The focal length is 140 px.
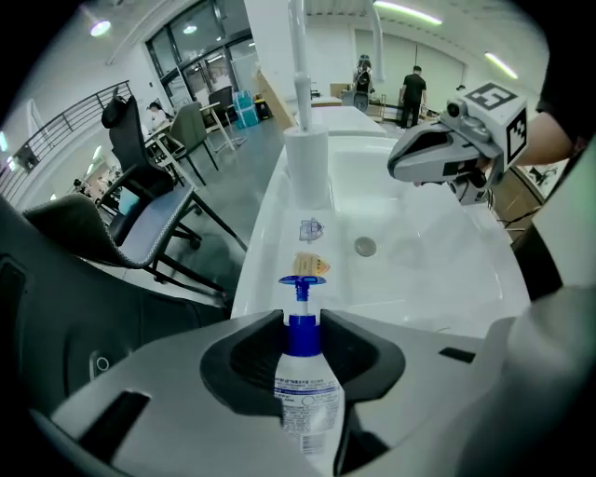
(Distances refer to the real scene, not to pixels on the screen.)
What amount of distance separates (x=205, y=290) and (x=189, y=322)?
508 mm

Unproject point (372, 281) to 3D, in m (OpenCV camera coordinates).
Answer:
(0.169, 0.095, 0.296)

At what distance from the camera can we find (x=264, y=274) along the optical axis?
0.153m

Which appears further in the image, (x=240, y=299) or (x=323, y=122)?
(x=323, y=122)

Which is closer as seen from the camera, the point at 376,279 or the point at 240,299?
the point at 240,299

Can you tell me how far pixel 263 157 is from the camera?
1529 millimetres

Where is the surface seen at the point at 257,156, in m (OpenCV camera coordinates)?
(-0.525, -1.053, 1.569)

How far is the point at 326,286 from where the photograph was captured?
0.515ft

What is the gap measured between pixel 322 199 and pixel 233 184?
1354mm

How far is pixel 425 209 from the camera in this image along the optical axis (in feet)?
0.988

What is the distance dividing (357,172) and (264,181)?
1.071 meters

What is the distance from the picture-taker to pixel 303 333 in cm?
10.0

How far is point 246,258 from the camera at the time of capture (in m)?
0.156

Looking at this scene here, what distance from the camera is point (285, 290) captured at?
15.4 centimetres

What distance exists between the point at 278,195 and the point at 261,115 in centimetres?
430.6

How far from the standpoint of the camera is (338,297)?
0.149 meters

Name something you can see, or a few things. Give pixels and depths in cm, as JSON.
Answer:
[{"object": "drain", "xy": [365, 246], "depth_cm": 34.3}, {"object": "blue pump cap", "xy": [302, 337], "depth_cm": 10.0}]
